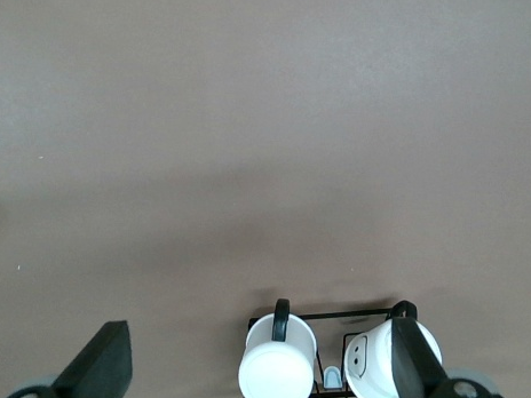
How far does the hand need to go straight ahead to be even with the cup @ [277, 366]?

0.318 meters

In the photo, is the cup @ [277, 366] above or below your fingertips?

below

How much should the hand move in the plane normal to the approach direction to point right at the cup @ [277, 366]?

0.002 meters left and 0.209 meters down

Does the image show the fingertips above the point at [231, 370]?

yes

